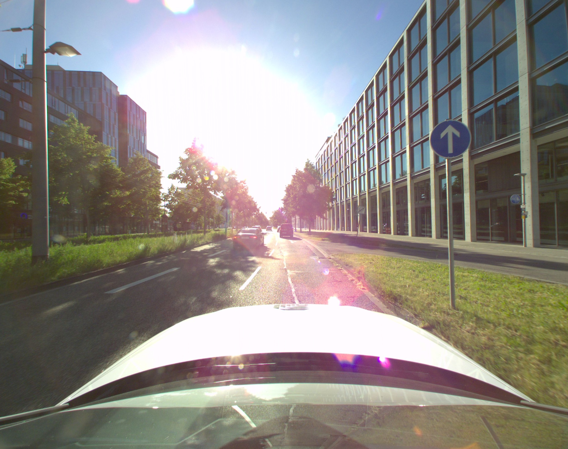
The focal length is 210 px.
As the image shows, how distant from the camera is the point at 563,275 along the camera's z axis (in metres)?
6.12

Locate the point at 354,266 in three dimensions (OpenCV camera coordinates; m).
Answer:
(2.23, 1.41, 7.09)

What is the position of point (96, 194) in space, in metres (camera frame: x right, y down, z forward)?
(-18.60, -2.74, 20.71)

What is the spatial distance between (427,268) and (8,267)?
1162 centimetres

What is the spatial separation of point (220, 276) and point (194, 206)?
4869 cm

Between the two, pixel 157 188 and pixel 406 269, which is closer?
pixel 406 269

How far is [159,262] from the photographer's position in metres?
9.11

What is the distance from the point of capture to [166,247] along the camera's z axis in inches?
451

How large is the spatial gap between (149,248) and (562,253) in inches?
778

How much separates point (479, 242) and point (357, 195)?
25.0 metres

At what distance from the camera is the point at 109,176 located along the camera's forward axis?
70.7ft

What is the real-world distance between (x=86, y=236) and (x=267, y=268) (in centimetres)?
6174

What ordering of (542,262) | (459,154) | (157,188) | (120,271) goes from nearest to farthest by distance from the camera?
1. (459,154)
2. (120,271)
3. (542,262)
4. (157,188)

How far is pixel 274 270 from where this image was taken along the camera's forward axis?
7.45m

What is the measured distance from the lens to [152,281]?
5.95 metres

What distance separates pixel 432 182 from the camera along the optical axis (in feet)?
71.0

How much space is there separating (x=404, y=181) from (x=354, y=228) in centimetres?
1822

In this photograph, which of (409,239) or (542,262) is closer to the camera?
(542,262)

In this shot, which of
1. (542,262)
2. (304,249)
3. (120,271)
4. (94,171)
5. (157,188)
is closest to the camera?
(120,271)

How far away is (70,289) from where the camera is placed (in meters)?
5.23

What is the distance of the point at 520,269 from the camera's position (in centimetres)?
700

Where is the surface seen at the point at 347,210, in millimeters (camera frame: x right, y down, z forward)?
(14517, -2998, 51469)

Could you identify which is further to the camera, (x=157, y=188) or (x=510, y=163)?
(x=157, y=188)
